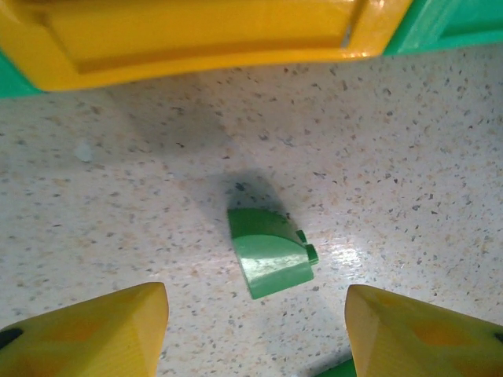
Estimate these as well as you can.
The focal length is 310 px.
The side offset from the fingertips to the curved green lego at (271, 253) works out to 0.6 cm to the right.
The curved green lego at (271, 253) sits 12.7 cm from the camera.
